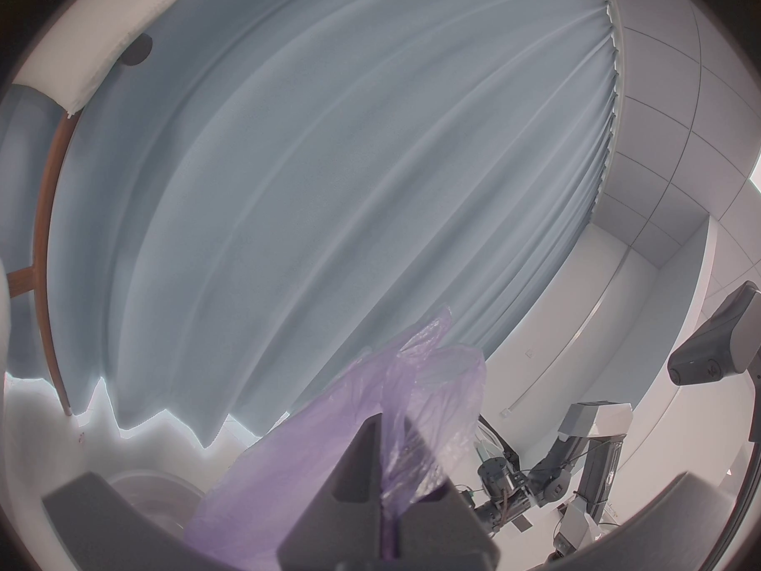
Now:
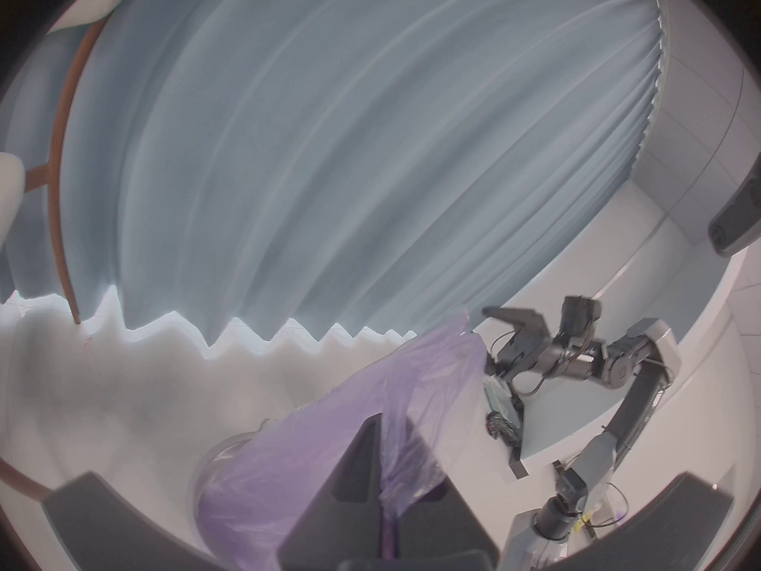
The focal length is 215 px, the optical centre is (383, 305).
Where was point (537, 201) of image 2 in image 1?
[509, 273]
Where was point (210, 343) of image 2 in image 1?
[205, 443]
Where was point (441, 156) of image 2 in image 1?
[423, 258]
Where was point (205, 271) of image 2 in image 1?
[201, 381]
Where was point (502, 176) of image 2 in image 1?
[478, 263]
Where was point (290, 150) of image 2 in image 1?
[288, 284]
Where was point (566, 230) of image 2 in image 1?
[537, 286]
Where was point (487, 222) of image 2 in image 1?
[465, 303]
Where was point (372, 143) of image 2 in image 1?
[362, 260]
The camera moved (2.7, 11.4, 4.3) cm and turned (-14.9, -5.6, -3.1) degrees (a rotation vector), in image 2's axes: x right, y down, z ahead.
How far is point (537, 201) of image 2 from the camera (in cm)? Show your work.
In image 1: (509, 273)
Lens distortion: too large to triangulate
Depth ≈ 77.7 cm
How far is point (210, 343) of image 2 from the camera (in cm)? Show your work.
In image 1: (205, 443)
Lens distortion: too large to triangulate
Depth ≈ 46.8 cm
